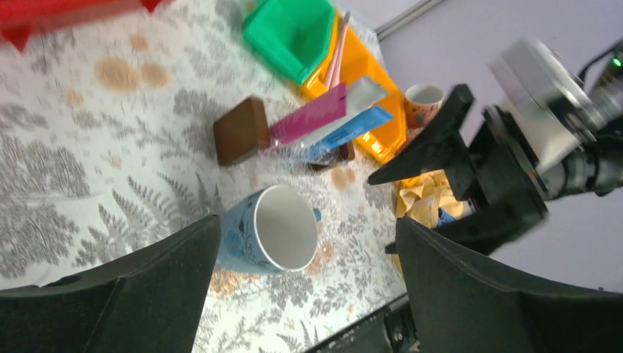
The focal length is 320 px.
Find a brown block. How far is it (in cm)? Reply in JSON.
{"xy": [240, 131], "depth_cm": 35.6}
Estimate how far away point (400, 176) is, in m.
0.308
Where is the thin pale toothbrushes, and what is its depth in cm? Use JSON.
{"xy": [341, 45], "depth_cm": 57.5}
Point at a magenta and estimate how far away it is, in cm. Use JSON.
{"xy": [308, 114], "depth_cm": 34.6}
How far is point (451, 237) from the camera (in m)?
0.231
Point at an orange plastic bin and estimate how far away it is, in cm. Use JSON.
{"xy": [360, 65], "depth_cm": 63.5}
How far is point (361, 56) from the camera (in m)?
0.639
